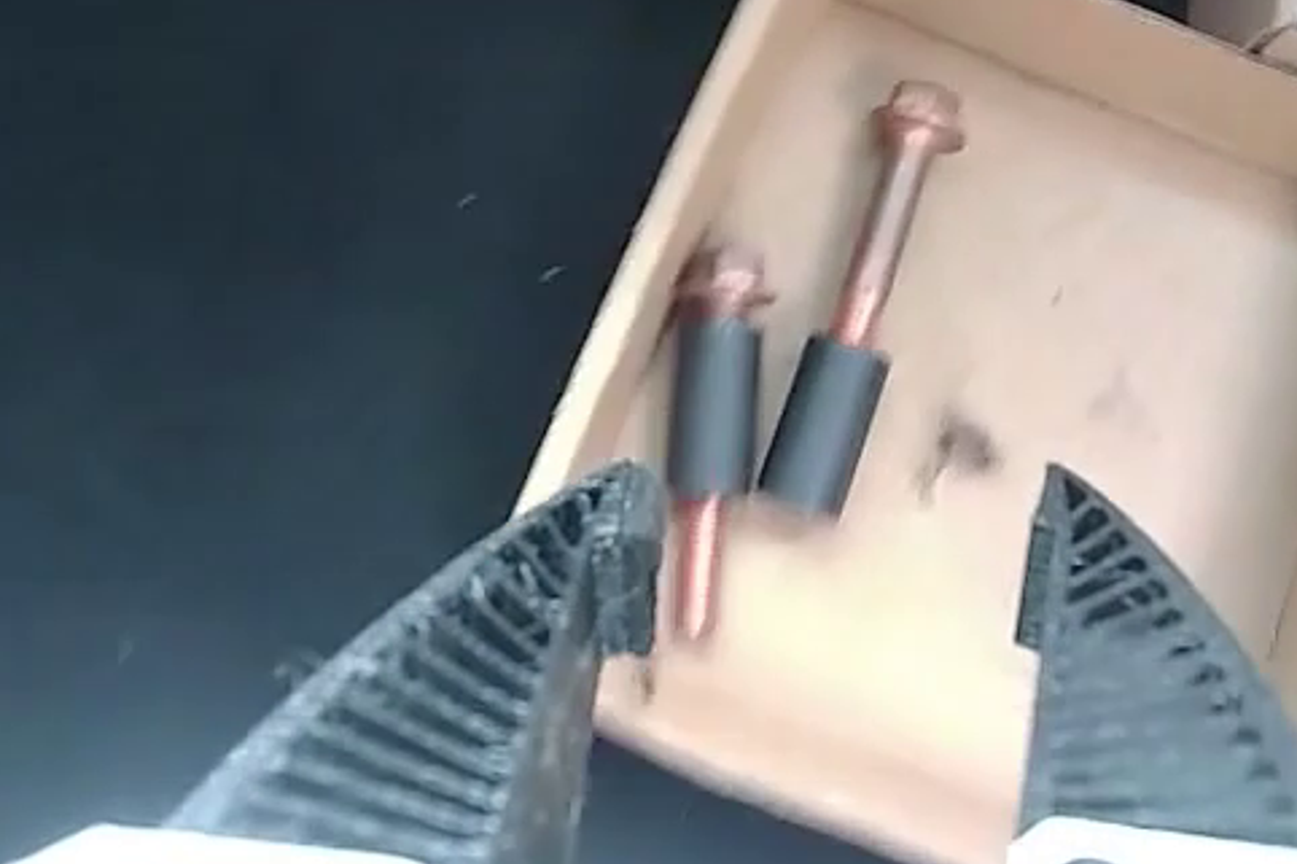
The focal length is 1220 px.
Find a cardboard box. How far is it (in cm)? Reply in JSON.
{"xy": [1214, 308], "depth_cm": 27.4}
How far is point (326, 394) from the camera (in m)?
0.277
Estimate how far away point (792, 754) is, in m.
0.244
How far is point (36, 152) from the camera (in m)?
0.289
